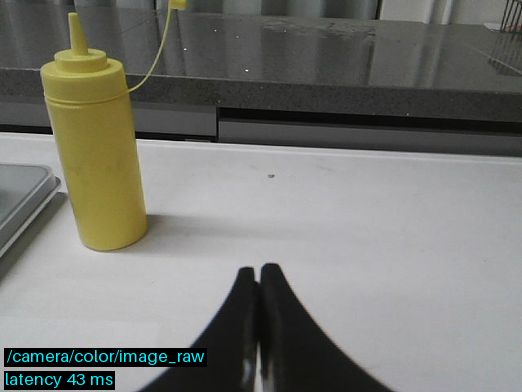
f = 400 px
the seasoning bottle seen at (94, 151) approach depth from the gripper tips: 20.6 cm
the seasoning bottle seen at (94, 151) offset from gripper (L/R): Left by 13.3 cm
